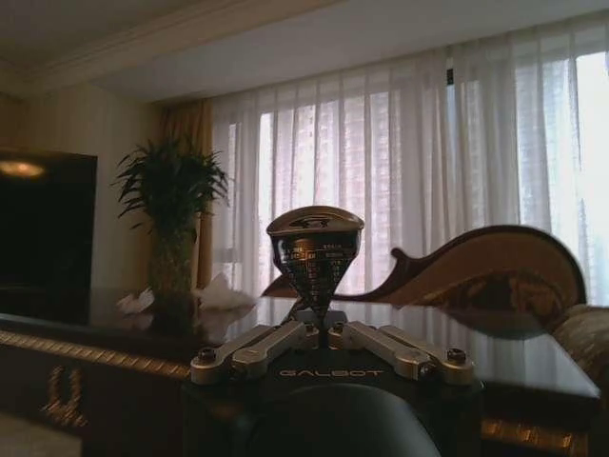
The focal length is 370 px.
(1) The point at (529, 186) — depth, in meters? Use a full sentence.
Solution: Along the camera's viewing axis, the point at (529, 186) is 2.263 meters out.
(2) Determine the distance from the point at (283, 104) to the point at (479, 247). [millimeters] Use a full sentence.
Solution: The actual distance between the point at (283, 104) and the point at (479, 247) is close to 1977 millimeters.
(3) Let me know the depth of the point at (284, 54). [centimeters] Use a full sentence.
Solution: The point at (284, 54) lies at roughly 246.5 centimeters from the camera.
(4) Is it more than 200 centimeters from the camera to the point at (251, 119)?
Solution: Yes.
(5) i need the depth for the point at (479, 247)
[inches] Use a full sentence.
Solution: The estimated depth of the point at (479, 247) from the camera is 69.0 inches.
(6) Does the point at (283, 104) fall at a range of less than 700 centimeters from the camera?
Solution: Yes.
